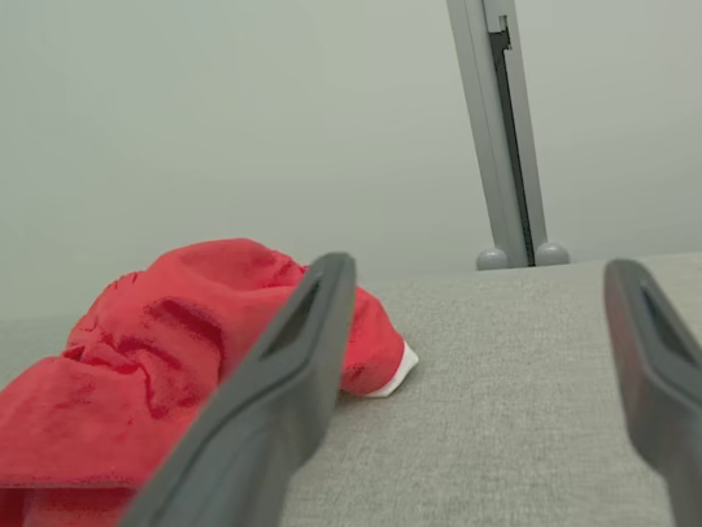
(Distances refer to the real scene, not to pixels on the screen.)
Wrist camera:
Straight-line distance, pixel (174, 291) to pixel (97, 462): 6.5 cm.
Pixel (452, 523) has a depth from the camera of 24.3 cm.
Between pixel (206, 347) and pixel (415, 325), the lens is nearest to pixel (206, 347).
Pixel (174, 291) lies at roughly 26.3 cm from the camera.
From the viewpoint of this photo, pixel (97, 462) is 23.8 cm away.
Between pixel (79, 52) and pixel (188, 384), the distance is 64.6 cm.
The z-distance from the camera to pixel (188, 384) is 26.2 cm.
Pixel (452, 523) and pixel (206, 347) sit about 11.9 cm from each other.
